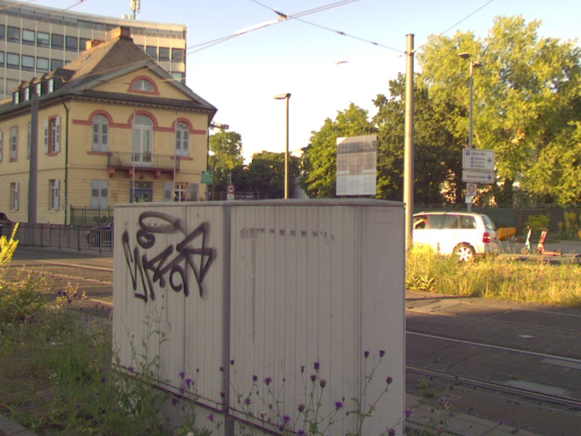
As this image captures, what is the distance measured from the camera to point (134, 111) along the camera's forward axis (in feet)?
122

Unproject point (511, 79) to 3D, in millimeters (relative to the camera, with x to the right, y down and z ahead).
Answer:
(22669, -13949, 58660)

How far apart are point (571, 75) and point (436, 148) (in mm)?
14448

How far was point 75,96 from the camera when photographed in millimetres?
34742

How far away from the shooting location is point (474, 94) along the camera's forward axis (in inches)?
2138

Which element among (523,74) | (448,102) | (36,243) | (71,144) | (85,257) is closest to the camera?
(85,257)

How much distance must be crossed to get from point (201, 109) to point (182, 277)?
2791 cm

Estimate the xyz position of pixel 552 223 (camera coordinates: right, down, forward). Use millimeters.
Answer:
(20393, 352, 45115)

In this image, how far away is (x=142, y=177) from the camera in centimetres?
3748

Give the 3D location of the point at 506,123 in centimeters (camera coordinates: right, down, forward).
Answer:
(1973, -852, 5236)

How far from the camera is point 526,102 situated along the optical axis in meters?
52.5

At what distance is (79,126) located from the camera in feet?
116

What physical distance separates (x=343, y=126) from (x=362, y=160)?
22.8m

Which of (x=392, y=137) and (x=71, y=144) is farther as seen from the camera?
(x=392, y=137)

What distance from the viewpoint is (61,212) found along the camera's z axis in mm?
36058

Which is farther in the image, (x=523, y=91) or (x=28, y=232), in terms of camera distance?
(x=523, y=91)

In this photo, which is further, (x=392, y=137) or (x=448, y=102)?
(x=448, y=102)

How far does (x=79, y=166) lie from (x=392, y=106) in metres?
39.1

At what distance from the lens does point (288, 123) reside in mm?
15603

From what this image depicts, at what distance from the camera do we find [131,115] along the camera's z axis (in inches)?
1462

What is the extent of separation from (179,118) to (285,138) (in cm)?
2491

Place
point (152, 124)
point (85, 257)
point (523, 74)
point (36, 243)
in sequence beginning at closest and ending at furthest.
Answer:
point (85, 257) → point (36, 243) → point (152, 124) → point (523, 74)

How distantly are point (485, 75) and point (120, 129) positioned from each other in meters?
35.5
